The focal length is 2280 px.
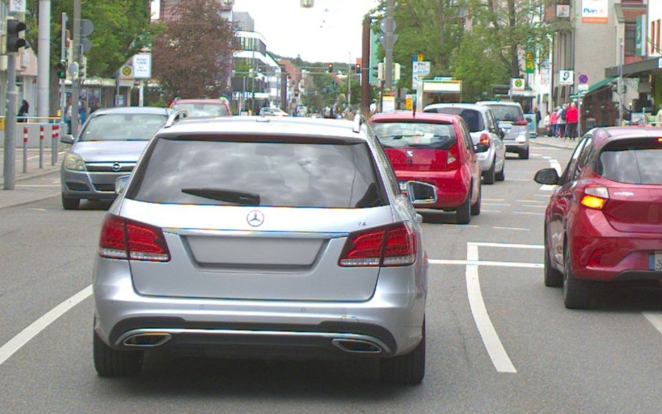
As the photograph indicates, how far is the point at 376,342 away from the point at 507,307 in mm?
7036

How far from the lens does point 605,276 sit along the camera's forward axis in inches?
693

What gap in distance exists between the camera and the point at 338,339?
11.4 metres

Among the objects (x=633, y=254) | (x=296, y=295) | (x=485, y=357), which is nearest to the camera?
(x=296, y=295)

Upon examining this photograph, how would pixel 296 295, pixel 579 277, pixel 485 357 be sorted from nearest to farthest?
pixel 296 295
pixel 485 357
pixel 579 277

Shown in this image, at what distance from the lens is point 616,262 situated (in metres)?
17.6

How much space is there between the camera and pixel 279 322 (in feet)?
37.2

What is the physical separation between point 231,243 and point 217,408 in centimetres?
87

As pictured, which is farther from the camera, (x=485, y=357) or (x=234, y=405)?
(x=485, y=357)

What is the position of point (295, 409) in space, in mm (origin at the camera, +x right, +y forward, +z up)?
(-182, 11665, -1021)

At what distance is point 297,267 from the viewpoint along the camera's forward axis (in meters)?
11.5

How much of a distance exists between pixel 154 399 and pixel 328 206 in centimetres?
145

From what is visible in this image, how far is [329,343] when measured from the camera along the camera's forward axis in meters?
11.4

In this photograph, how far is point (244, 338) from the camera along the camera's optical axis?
11.3 meters

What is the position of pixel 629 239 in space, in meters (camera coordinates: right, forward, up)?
(2.30, 17.55, -0.25)

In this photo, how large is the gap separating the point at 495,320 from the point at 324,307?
19.4ft

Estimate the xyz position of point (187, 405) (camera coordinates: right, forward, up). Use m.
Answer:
(-0.73, 11.65, -1.00)

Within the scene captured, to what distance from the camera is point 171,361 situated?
1151 centimetres

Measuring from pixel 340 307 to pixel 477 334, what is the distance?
454 centimetres

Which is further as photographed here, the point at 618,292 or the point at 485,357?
the point at 618,292

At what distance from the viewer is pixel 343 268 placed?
11.4m

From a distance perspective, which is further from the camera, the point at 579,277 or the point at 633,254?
the point at 579,277

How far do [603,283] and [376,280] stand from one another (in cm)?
660
